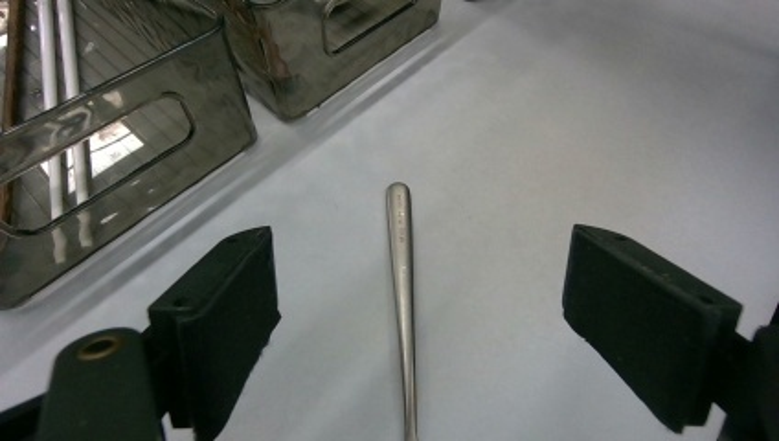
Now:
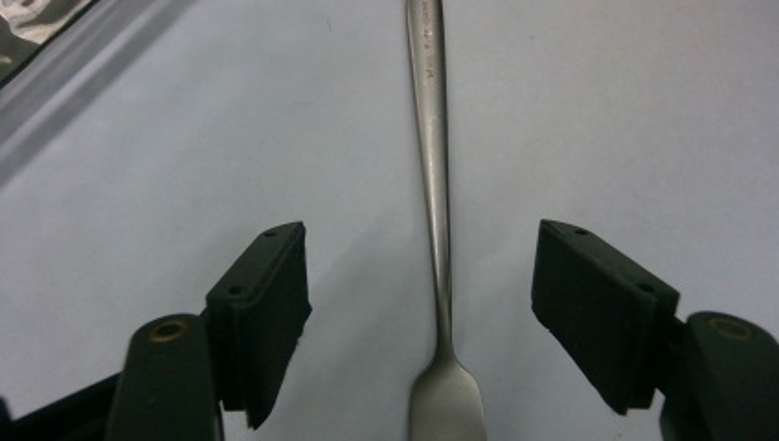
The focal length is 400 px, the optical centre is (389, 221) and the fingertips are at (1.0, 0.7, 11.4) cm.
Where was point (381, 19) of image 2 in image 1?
[370, 204]
